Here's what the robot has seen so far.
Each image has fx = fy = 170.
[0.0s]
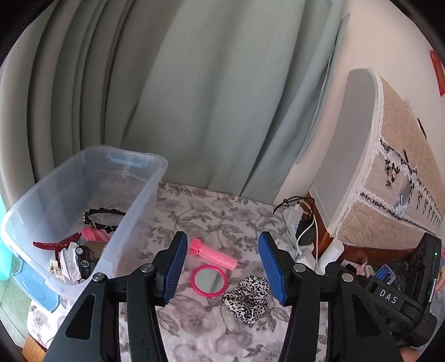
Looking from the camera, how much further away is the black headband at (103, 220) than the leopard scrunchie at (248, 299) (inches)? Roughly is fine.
About 2 inches further away.

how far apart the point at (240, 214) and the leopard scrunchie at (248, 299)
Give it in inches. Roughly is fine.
About 11 inches apart.

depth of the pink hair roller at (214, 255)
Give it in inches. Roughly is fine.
It's roughly 15 inches from the lens.

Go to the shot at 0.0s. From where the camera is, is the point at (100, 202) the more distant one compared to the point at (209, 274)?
yep

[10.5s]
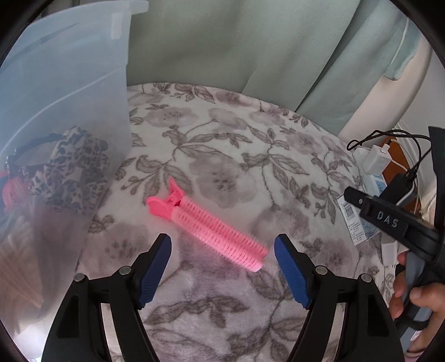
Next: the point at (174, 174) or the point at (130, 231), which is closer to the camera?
The point at (130, 231), by the look of it.

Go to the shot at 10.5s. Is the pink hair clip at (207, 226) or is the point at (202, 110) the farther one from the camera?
The point at (202, 110) is deeper.

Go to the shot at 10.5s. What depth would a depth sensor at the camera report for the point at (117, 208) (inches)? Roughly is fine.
Close to 5 inches.

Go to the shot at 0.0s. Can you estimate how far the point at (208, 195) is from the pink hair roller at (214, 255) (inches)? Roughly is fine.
About 9 inches apart.

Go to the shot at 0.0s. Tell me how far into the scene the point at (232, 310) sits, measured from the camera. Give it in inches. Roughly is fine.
Approximately 11 inches.

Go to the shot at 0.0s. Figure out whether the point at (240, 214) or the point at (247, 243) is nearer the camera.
The point at (247, 243) is nearer.

